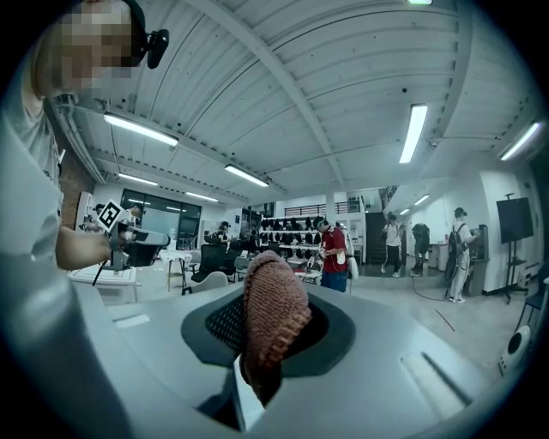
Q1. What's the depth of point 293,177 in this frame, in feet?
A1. 11.4 ft

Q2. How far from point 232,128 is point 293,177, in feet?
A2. 6.9 ft

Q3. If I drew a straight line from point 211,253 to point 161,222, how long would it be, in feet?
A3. 12.1 ft

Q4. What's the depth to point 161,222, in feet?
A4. 14.0 ft

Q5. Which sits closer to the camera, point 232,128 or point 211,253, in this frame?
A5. point 232,128

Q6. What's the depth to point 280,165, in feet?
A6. 9.6 ft

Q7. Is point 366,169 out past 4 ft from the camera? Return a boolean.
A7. true

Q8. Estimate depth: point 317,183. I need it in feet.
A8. 12.4 ft

